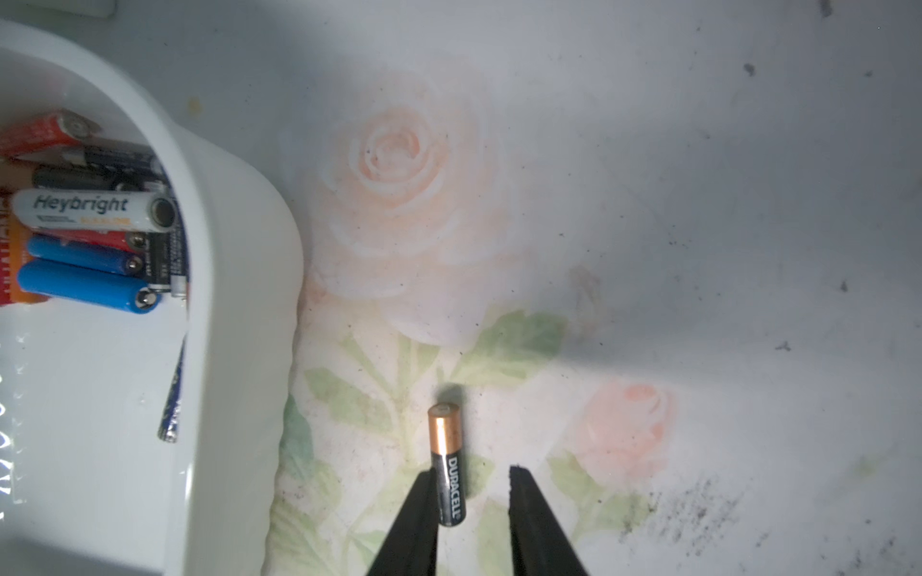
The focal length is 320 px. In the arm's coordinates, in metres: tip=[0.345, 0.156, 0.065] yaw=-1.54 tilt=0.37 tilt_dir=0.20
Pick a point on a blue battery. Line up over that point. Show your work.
Blue battery: at (120, 286)
Spot straight below the gripper: (472, 403)
Error right in the image ~ -0.147 m
Error up in the image ~ 0.050 m
Image right, in the arm's axes = (cos(yaw), sin(yaw)) = (cos(-1.54), sin(-1.54)) = (0.031, -1.000)
Image up, in the arm's axes = (-sin(yaw), cos(yaw)) = (1.000, 0.031)
Move = error right * image right + error up * image up = -0.147 * (0.031, -1.000) + 0.050 * (1.000, 0.031) = (0.045, 0.149) m
Target = tip + move = (0.345, 0.156) + (0.045, 0.149) = (0.390, 0.305) m
Distance to move = sqrt(0.045**2 + 0.149**2) = 0.156 m
Already lined up (within 0.02 m)? 0.156 >= 0.02, so no
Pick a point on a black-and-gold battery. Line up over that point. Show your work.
Black-and-gold battery: at (446, 442)
Spot straight below the gripper: (472, 403)
Error right in the image ~ -0.009 m
Error up in the image ~ -0.011 m
Image right, in the arm's axes = (cos(yaw), sin(yaw)) = (cos(-1.54), sin(-1.54)) = (0.031, -1.000)
Image up, in the arm's axes = (-sin(yaw), cos(yaw)) = (1.000, 0.031)
Move = error right * image right + error up * image up = -0.009 * (0.031, -1.000) + (-0.011) * (1.000, 0.031) = (-0.011, 0.009) m
Target = tip + move = (0.345, 0.156) + (-0.011, 0.009) = (0.334, 0.165) m
Distance to move = sqrt((-0.011)**2 + 0.009**2) = 0.014 m
Already lined up (within 0.02 m)? 0.014 < 0.02, so yes
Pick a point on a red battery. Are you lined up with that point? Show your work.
Red battery: at (126, 241)
Spot straight below the gripper: (472, 403)
Error right in the image ~ -0.143 m
Error up in the image ~ 0.067 m
Image right, in the arm's axes = (cos(yaw), sin(yaw)) = (cos(-1.54), sin(-1.54)) = (0.031, -1.000)
Image up, in the arm's axes = (-sin(yaw), cos(yaw)) = (1.000, 0.031)
Move = error right * image right + error up * image up = -0.143 * (0.031, -1.000) + 0.067 * (1.000, 0.031) = (0.063, 0.145) m
Target = tip + move = (0.345, 0.156) + (0.063, 0.145) = (0.408, 0.301) m
Distance to move = sqrt(0.063**2 + 0.145**2) = 0.158 m
Lined up (within 0.02 m)? 0.158 >= 0.02, so no
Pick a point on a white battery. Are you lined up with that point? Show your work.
White battery: at (101, 207)
Spot straight below the gripper: (472, 403)
Error right in the image ~ -0.137 m
Error up in the image ~ 0.078 m
Image right, in the arm's axes = (cos(yaw), sin(yaw)) = (cos(-1.54), sin(-1.54)) = (0.031, -1.000)
Image up, in the arm's axes = (-sin(yaw), cos(yaw)) = (1.000, 0.031)
Move = error right * image right + error up * image up = -0.137 * (0.031, -1.000) + 0.078 * (1.000, 0.031) = (0.074, 0.139) m
Target = tip + move = (0.345, 0.156) + (0.074, 0.139) = (0.419, 0.295) m
Distance to move = sqrt(0.074**2 + 0.139**2) = 0.157 m
Lined up (within 0.02 m)? 0.157 >= 0.02, so no
